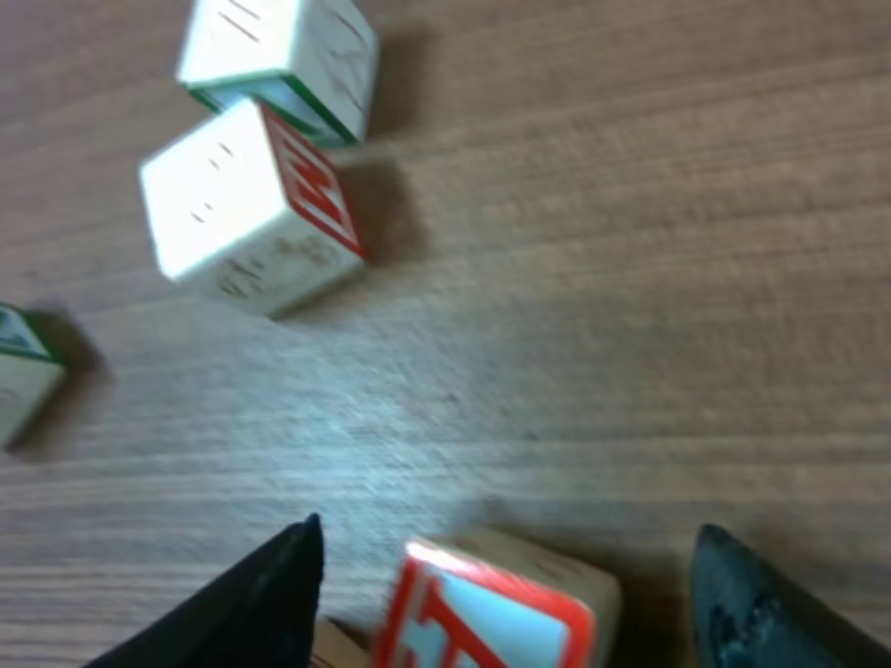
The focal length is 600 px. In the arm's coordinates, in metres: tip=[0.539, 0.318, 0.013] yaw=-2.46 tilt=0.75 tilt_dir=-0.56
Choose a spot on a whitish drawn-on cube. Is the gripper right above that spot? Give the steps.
Whitish drawn-on cube: pixel (286, 52)
Going straight down, the gripper lands at: (504, 553)
Error right in the picture ~ -0.045 m
Error up in the picture ~ 0.098 m
Picture right, in the arm's axes = (cos(yaw), sin(yaw)) = (cos(-2.46), sin(-2.46)) = (-0.777, -0.630)
Picture up, in the arm's axes = (-sin(yaw), cos(yaw)) = (0.630, -0.777)
Move = error right * picture right + error up * picture up = -0.045 * (-0.777, -0.630) + 0.098 * (0.630, -0.777) = (0.097, -0.048) m
Goal = tip + move = (0.539, 0.318) + (0.097, -0.048) = (0.636, 0.270) m
Distance to move = sqrt(0.097**2 + (-0.048)**2) = 0.108 m
Lined up (within 0.02 m)? 0.108 >= 0.02, so no
